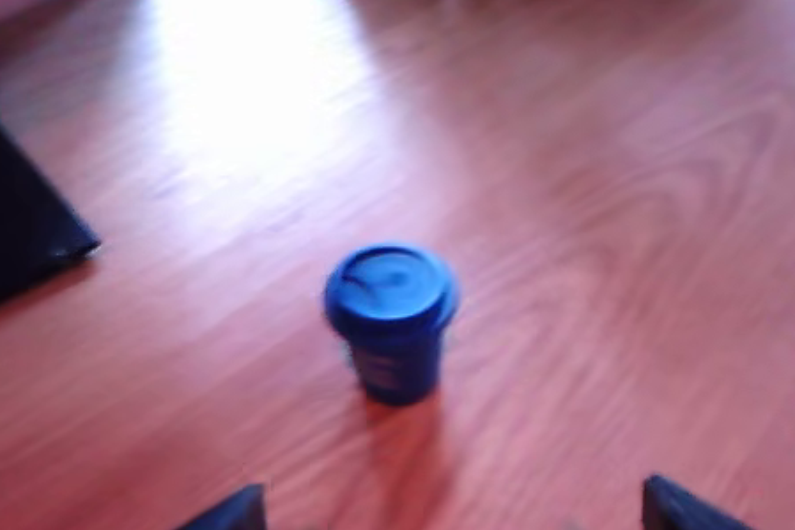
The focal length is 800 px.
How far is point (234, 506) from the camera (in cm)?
12.1
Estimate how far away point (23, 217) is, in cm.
28.7
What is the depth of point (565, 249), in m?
0.277
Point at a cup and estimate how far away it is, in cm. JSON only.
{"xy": [395, 293], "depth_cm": 21.0}
